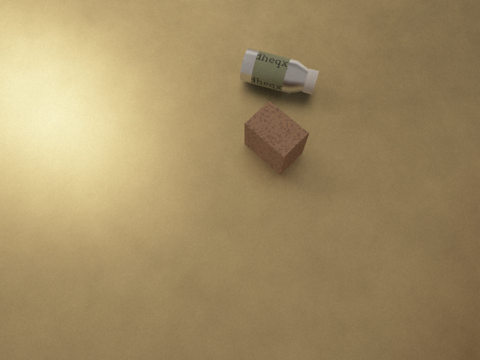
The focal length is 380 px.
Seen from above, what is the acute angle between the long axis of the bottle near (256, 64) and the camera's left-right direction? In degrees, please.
18
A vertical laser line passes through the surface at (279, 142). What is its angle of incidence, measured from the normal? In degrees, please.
0
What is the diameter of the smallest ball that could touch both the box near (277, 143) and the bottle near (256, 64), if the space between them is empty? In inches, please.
1.7
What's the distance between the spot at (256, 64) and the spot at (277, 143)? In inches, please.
4.7
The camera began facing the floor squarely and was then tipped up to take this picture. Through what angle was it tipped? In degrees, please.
20
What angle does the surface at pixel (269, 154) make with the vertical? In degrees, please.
0
